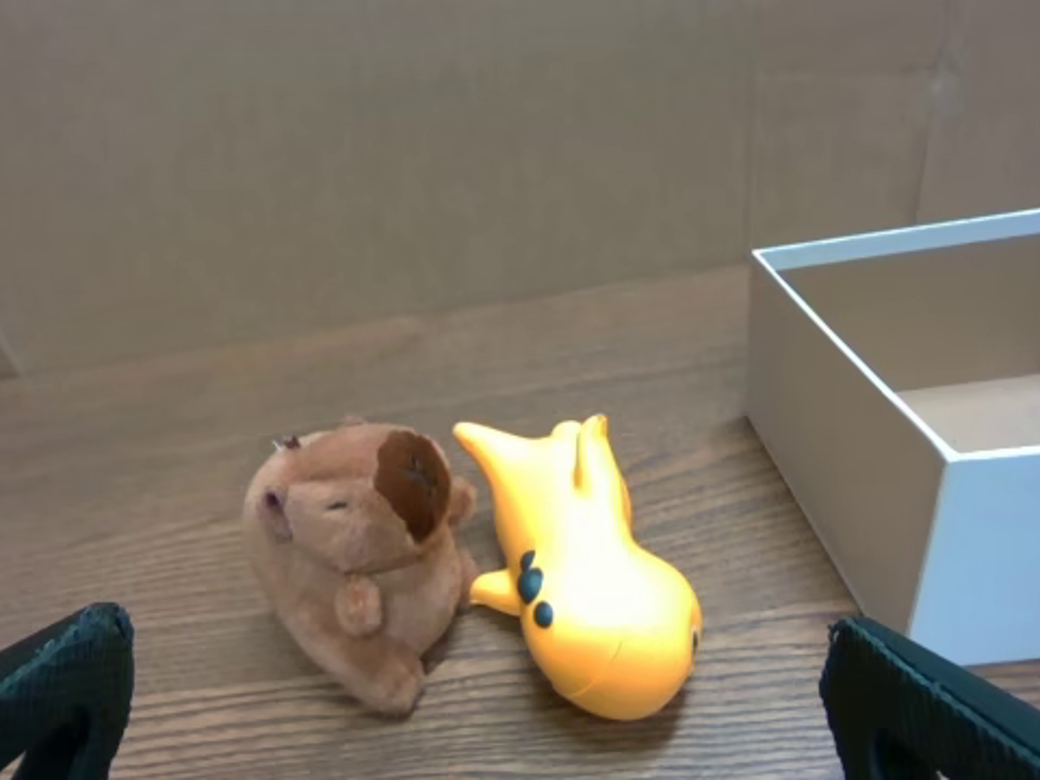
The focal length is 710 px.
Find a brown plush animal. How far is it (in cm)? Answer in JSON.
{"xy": [356, 508], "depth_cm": 24.7}
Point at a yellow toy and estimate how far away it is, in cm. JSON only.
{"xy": [601, 599], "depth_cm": 23.8}
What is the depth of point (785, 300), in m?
0.32
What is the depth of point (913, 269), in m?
0.36
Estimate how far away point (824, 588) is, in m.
0.30
